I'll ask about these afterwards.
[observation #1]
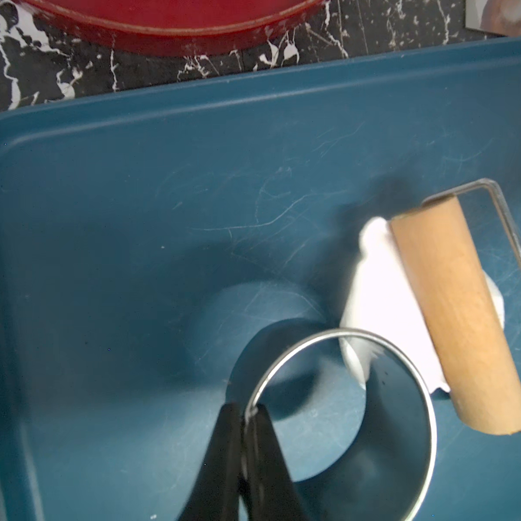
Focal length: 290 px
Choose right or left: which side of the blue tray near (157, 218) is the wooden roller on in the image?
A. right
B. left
A
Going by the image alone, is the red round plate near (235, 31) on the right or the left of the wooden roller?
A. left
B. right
A
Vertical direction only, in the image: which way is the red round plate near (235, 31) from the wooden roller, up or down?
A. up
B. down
A
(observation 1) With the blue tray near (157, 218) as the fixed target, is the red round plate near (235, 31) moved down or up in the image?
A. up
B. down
B
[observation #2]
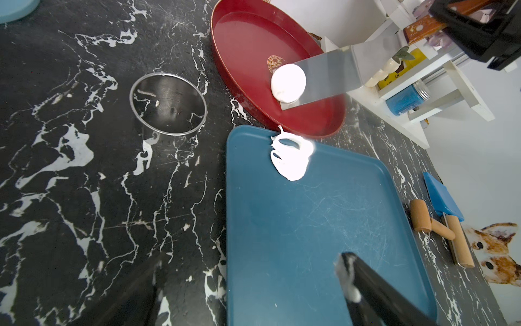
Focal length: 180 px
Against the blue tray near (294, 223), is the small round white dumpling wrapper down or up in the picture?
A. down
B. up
B
